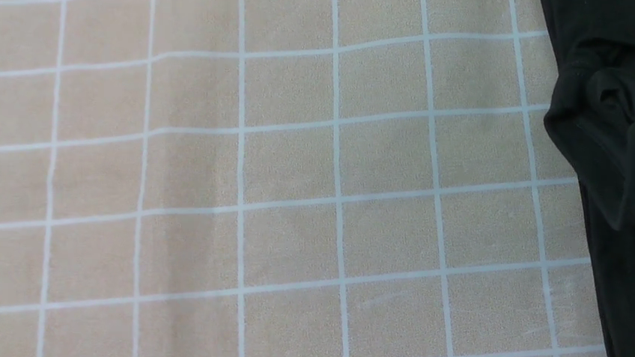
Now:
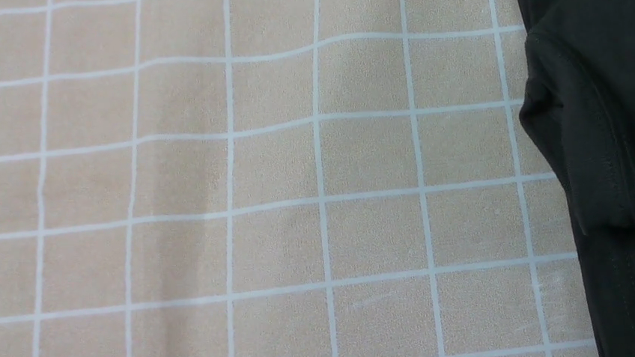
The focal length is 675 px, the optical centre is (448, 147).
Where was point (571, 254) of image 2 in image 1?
[584, 260]
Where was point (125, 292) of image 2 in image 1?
[133, 283]
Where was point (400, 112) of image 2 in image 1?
[418, 113]
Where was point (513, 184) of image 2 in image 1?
[528, 188]
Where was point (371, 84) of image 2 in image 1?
[386, 83]
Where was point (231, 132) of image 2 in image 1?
[242, 126]
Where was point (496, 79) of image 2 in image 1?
[511, 82]
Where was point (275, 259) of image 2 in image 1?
[286, 256]
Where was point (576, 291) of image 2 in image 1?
[587, 296]
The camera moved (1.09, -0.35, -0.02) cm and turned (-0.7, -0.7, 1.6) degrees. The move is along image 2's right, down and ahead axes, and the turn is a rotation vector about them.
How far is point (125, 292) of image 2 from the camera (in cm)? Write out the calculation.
Same point in image 1: (133, 283)
Lens distortion: small
With the camera's turn undone = (133, 283) rotated by (0.7, 0.7, -1.6) degrees = (148, 282)
Shift in x = 148 - 125 = 23 px
Pixels from centre = 148 - 448 = -300 px
Depth = (focal length × move right - pixels from centre × move ahead) / shift = (675 × 1.09 - (-300) × (-0.02)) / 23 = (735.75 - 6) / 23 = 729.75 / 23 = 31.7 cm
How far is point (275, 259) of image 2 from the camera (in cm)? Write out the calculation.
Same point in image 1: (286, 256)
Lens distortion: small
With the camera's turn undone = (286, 256) rotated by (0.7, 0.7, -1.6) degrees = (298, 252)
Shift in x = 298 - 275 = 23 px
Pixels from centre = 298 - 448 = -150 px
Depth = (focal length × move right - pixels from centre × move ahead) / shift = (675 × 1.09 - (-150) × (-0.02)) / 23 = (735.75 - 3) / 23 = 732.75 / 23 = 31.9 cm
